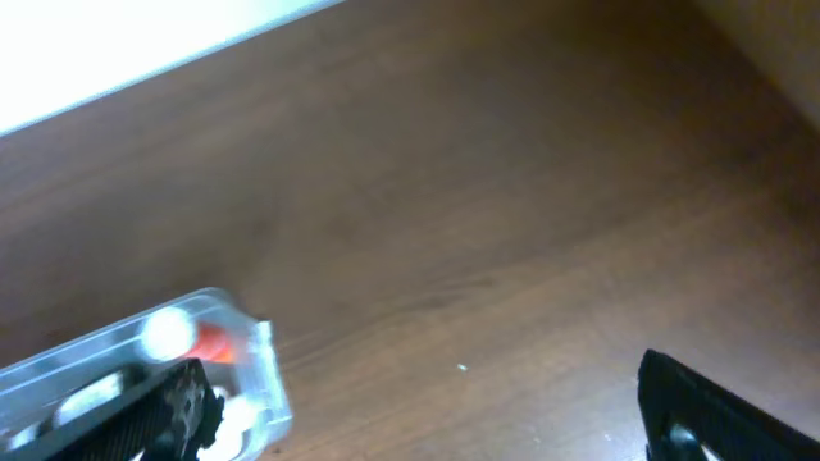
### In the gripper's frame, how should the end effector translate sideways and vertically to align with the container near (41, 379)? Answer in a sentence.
In the gripper's frame, pointing the fingers straight at the container near (41, 379) calls for a shift of 0.314 m to the left and 0.193 m down.

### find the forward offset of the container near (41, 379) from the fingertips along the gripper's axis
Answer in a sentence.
Projected onto the approach axis, the distance from the fingertips to the container near (41, 379) comes to 0.193 m.

